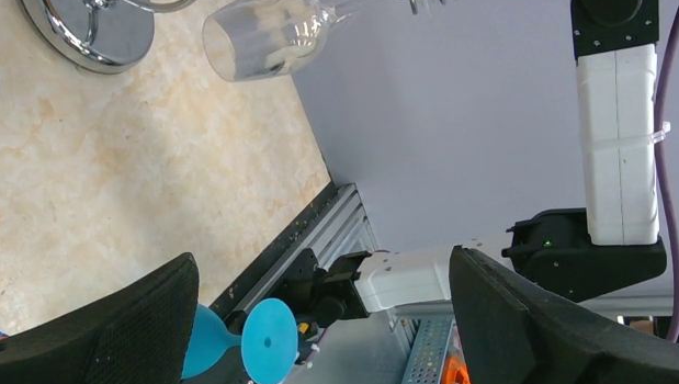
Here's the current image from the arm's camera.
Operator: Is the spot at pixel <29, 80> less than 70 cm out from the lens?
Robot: yes
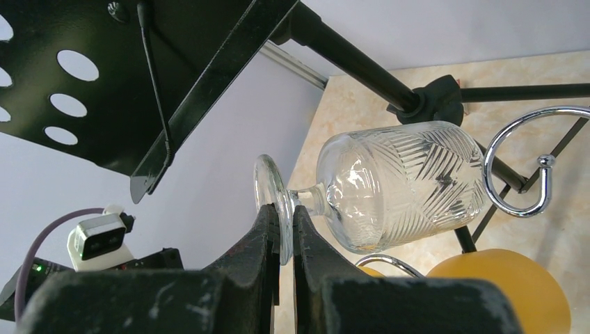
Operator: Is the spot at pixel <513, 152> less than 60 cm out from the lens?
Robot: yes
